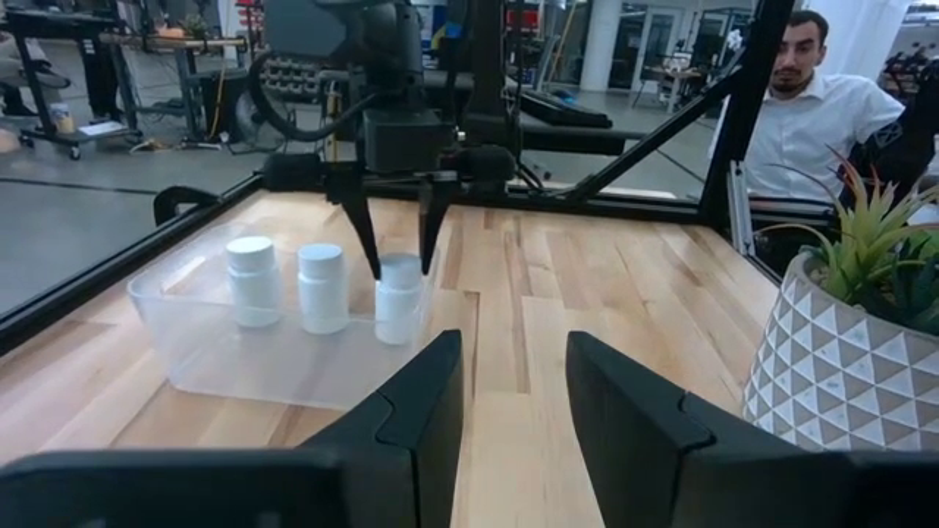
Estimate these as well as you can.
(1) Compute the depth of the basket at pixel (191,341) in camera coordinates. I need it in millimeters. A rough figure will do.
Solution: 314 millimeters
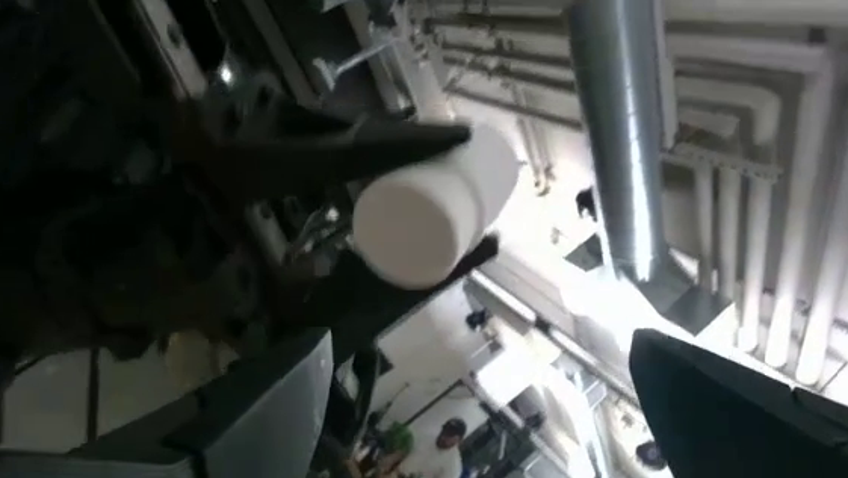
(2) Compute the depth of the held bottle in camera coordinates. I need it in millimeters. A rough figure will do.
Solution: 145 millimeters
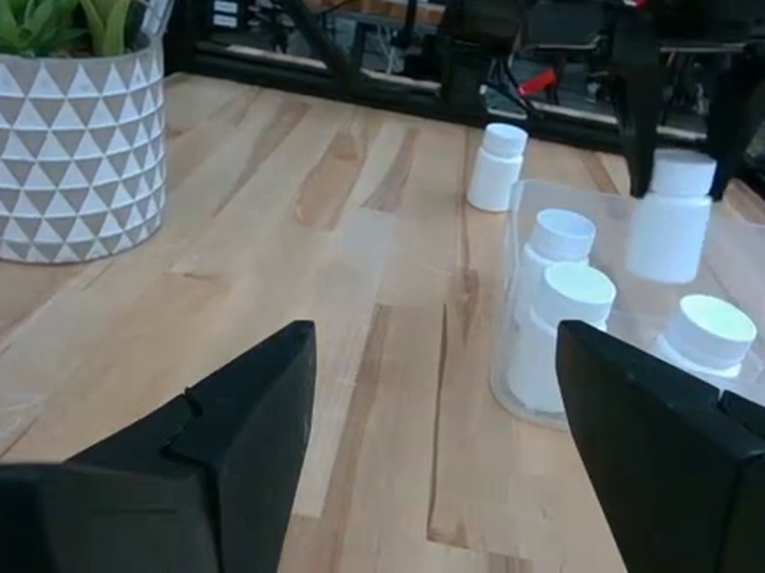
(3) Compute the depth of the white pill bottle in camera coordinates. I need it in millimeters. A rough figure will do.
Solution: 310 millimeters
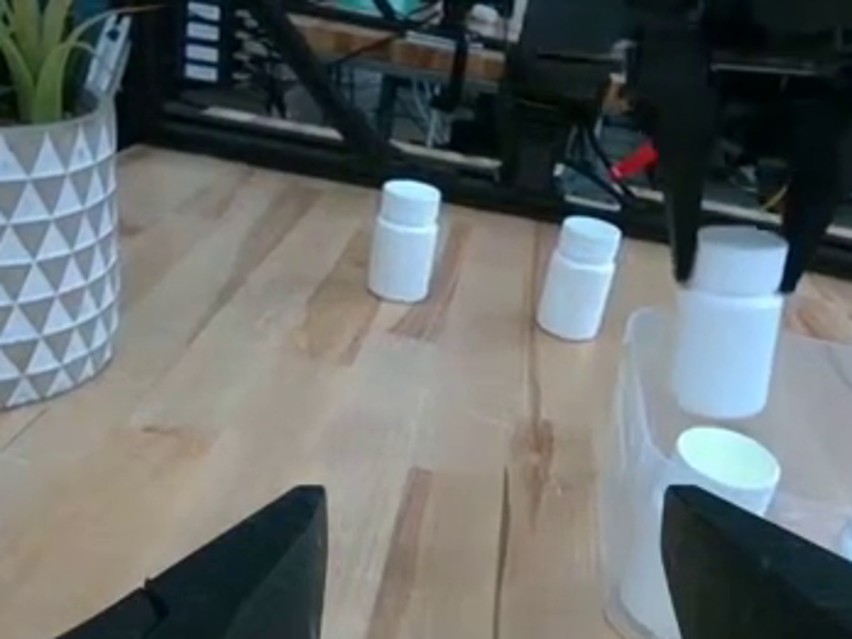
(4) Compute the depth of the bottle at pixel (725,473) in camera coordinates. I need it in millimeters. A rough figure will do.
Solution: 255 millimeters
